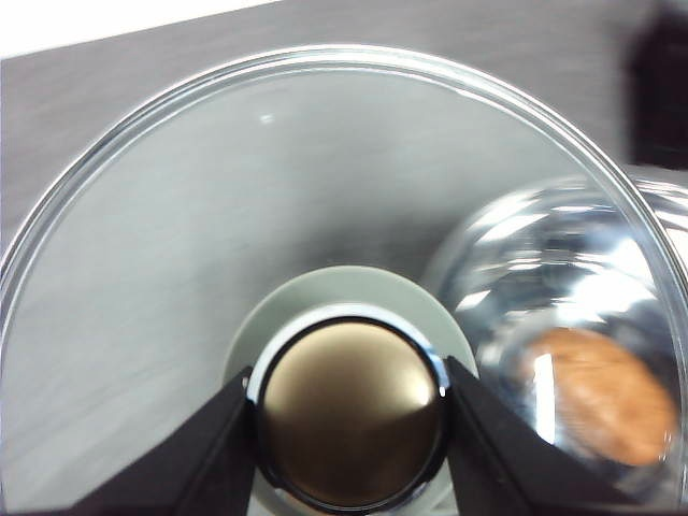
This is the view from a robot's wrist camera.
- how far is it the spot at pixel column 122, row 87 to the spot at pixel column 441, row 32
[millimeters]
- 350 millimeters.
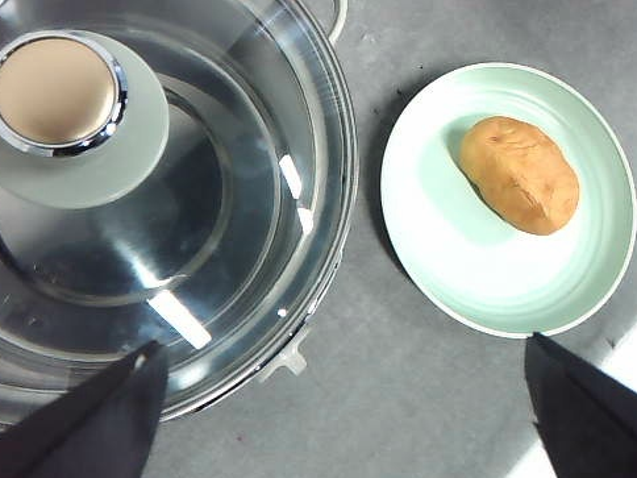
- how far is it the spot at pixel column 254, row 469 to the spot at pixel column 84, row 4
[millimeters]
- 292 millimeters.
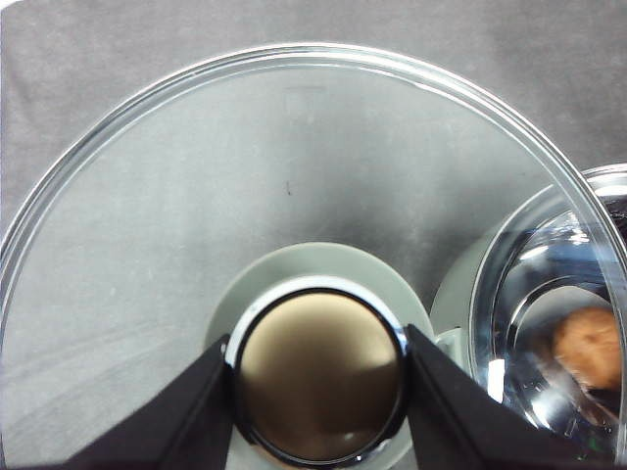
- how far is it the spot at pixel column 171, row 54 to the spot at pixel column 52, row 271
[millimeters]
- 273 millimeters.
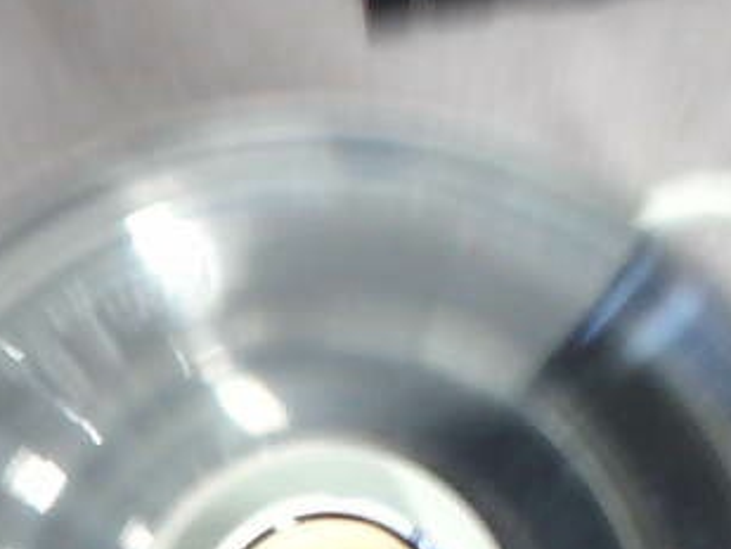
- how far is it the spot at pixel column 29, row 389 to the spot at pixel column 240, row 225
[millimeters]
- 65 millimeters.
